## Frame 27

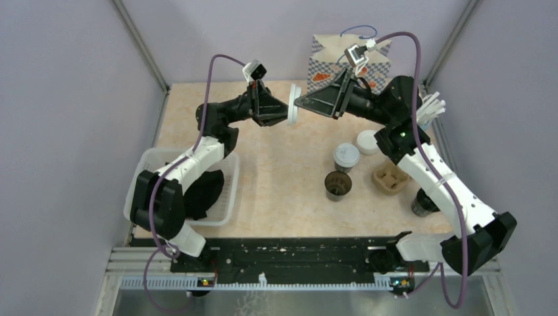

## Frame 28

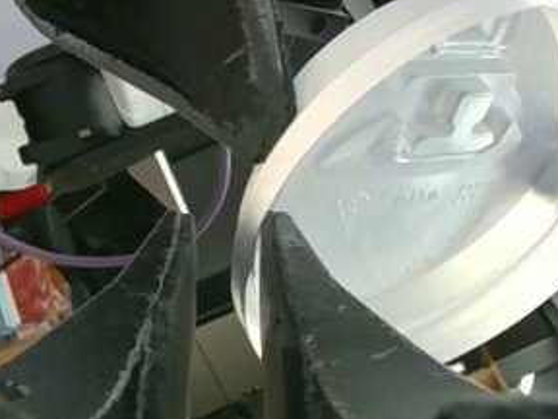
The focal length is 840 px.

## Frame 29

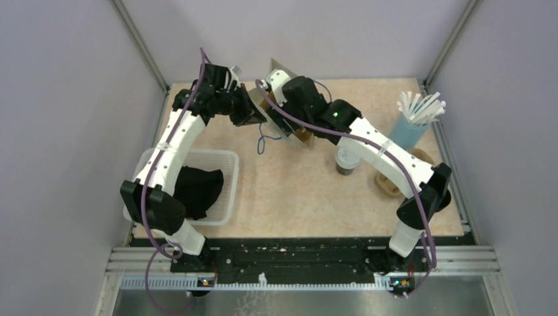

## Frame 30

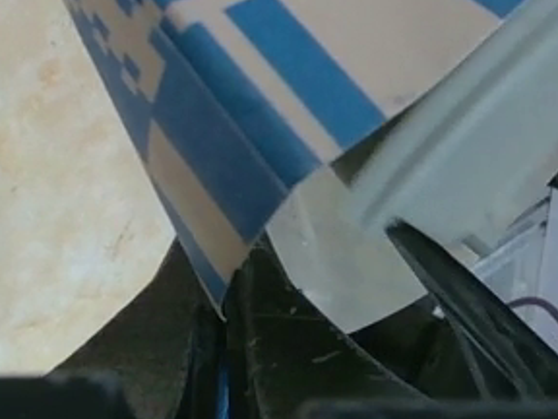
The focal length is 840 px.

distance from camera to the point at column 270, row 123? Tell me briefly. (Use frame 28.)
Somewhere near 140mm.

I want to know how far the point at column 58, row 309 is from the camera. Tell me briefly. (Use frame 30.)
Maybe 484mm.

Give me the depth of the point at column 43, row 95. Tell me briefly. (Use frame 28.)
Close to 548mm.

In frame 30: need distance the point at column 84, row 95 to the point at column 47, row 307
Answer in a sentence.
I get 125mm.

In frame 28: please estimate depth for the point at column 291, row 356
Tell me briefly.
Maybe 89mm.

